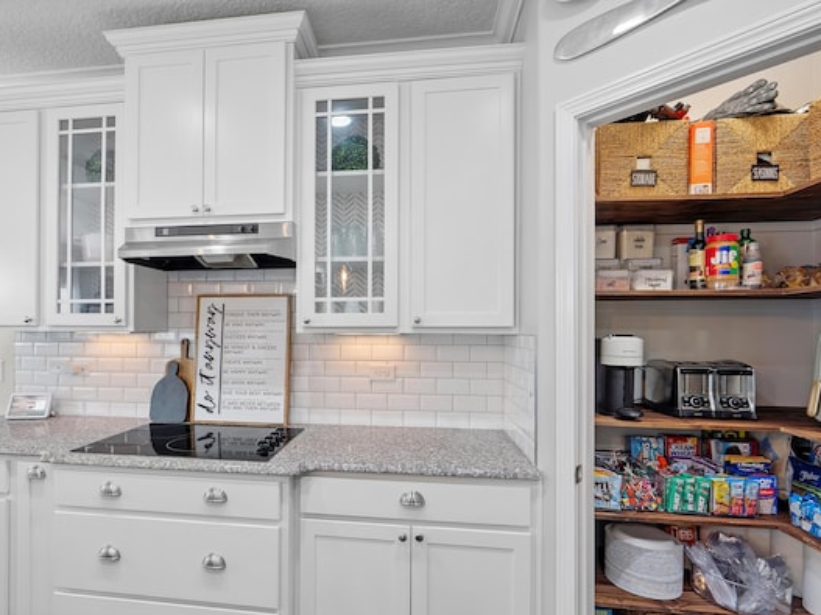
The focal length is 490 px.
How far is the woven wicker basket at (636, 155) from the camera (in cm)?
178.2
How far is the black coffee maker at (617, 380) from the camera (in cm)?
184.9
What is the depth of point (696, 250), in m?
1.833
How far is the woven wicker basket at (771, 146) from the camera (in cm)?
172.0
